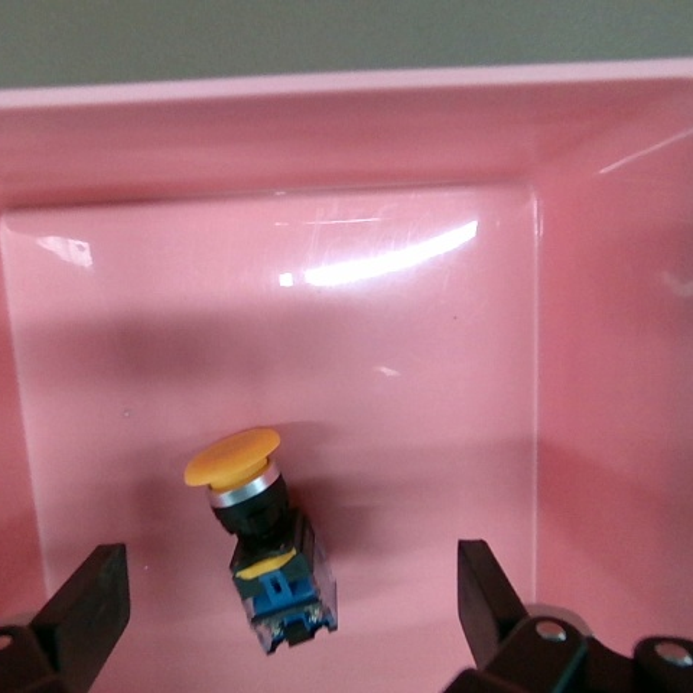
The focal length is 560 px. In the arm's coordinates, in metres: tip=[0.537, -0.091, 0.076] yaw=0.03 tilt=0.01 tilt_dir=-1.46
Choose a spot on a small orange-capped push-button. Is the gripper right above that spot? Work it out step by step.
Small orange-capped push-button: pixel (234, 461)
Going straight down, the gripper lands at: (302, 465)
Gap right in the picture ~ -0.023 m
Gap up in the picture ~ 0.014 m
Picture right, in the arm's axes = (cos(yaw), sin(yaw)) = (cos(0.03), sin(0.03)) = (1.000, 0.030)
Picture up, in the arm's axes = (-sin(yaw), cos(yaw)) = (-0.030, 1.000)
Move = gap right * picture right + gap up * picture up = -0.023 * (1.000, 0.030) + 0.014 * (-0.030, 1.000) = (-0.023, 0.013) m
Target = tip + move = (0.537, -0.091) + (-0.023, 0.013) = (0.514, -0.078) m
Length of the move = sqrt((-0.023)**2 + 0.013**2) = 0.026 m
Lined up (within 0.02 m)? 0.026 >= 0.02, so no
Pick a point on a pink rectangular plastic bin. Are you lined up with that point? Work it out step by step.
Pink rectangular plastic bin: pixel (459, 277)
Going straight down, the gripper lands at: (302, 465)
Gap right in the picture ~ 0.065 m
Gap up in the picture ~ 0.079 m
Picture right, in the arm's axes = (cos(yaw), sin(yaw)) = (cos(0.03), sin(0.03)) = (1.000, 0.030)
Picture up, in the arm's axes = (-sin(yaw), cos(yaw)) = (-0.030, 1.000)
Move = gap right * picture right + gap up * picture up = 0.065 * (1.000, 0.030) + 0.079 * (-0.030, 1.000) = (0.063, 0.081) m
Target = tip + move = (0.537, -0.091) + (0.063, 0.081) = (0.600, -0.010) m
Length of the move = sqrt(0.063**2 + 0.081**2) = 0.103 m
Lined up (within 0.02 m)? 0.103 >= 0.02, so no
